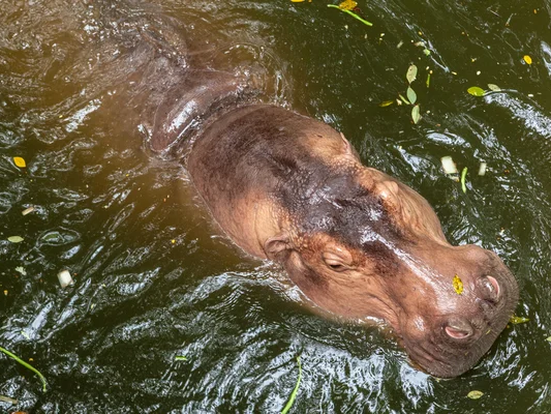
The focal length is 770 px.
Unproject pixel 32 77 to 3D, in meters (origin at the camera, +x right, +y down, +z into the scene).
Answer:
(-2.42, -1.29, 7.63)

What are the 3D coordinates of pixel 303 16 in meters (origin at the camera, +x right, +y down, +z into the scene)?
(0.31, -2.09, 8.46)

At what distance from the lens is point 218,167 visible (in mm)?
6490

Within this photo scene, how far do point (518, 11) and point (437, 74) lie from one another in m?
1.31

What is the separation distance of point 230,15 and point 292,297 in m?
3.35

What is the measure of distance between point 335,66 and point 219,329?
3.10m

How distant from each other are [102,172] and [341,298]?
111 inches

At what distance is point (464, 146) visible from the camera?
24.7ft

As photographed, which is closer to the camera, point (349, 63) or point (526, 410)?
point (526, 410)

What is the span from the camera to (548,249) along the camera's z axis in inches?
271

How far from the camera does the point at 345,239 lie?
539 centimetres

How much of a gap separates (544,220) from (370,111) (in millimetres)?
1998

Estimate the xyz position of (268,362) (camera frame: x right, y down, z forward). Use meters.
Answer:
(-0.06, 1.32, 6.56)

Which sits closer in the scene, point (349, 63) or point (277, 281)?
point (277, 281)

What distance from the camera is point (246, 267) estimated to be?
677 cm

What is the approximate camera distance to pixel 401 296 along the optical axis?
5.34 meters

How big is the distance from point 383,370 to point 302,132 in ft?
6.77

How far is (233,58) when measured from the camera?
7.65m

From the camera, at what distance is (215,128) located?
683 cm

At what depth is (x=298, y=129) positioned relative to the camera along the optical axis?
20.6 ft
